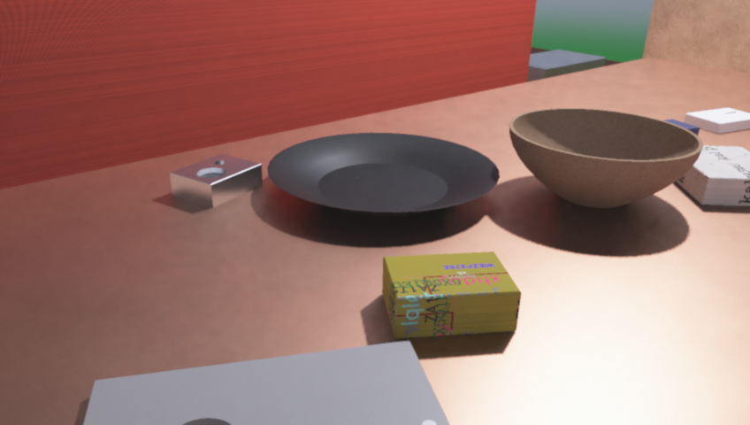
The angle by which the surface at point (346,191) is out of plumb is 90°.
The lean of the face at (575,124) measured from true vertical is 24°.
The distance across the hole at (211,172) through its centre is 25 millimeters.
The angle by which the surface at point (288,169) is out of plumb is 64°.
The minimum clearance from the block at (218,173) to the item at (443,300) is 196 millimeters.
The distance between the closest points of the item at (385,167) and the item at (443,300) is 79 millimeters.
